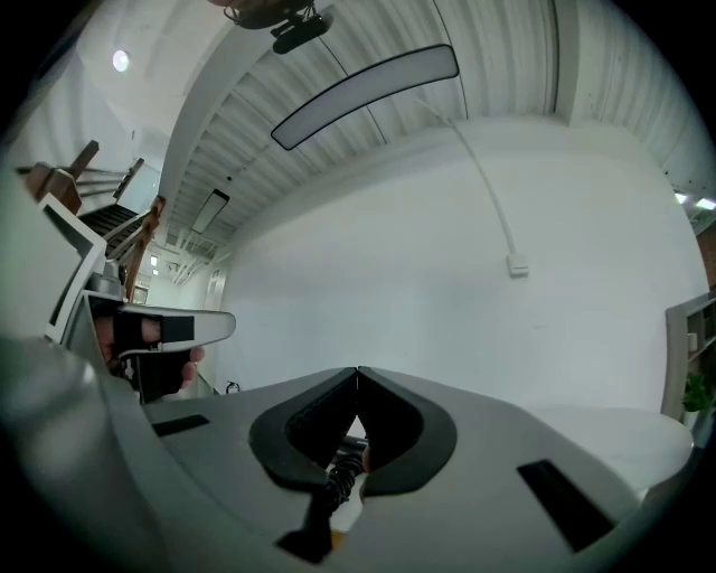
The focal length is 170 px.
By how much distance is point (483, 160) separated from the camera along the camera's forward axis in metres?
0.747

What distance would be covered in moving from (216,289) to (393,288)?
302.8 centimetres

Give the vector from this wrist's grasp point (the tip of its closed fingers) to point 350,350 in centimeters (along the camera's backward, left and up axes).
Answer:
(-78.5, 2.7, -30.5)

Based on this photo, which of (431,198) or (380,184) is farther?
(380,184)

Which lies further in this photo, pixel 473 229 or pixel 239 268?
pixel 239 268

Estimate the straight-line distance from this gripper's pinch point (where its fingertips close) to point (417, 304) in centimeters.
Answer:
73.6

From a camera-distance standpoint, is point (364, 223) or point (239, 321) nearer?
point (364, 223)

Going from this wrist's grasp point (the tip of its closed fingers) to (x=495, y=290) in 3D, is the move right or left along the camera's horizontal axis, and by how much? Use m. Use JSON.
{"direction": "right", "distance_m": 0.606}

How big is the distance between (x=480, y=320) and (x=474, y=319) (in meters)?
0.024

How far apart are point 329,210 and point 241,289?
4.720ft

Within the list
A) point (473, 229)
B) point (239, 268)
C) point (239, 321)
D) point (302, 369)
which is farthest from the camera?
point (239, 268)

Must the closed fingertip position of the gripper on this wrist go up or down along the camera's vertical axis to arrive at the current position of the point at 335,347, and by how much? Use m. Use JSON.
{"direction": "down", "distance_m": 0.308}

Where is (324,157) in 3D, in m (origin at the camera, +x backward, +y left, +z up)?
(-1.410, 0.312, 1.258)

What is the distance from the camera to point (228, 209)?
2.114 meters

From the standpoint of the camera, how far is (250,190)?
5.914 ft

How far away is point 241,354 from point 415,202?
2061 millimetres

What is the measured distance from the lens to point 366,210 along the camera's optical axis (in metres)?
1.099

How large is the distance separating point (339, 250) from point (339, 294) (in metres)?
0.313

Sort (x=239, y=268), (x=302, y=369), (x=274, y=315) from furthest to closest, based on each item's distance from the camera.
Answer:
(x=239, y=268), (x=274, y=315), (x=302, y=369)

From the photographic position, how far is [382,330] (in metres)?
0.835

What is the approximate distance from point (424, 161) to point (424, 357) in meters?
1.211

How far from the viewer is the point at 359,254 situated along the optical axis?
103.0 cm

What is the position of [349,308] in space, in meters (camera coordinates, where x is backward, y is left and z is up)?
(-0.968, 0.042, -0.131)

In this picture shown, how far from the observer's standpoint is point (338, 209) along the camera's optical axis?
1249 millimetres

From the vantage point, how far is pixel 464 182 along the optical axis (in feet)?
2.587

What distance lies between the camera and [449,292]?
2.351 feet

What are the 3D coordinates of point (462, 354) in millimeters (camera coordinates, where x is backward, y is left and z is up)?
(-621, -448, -291)
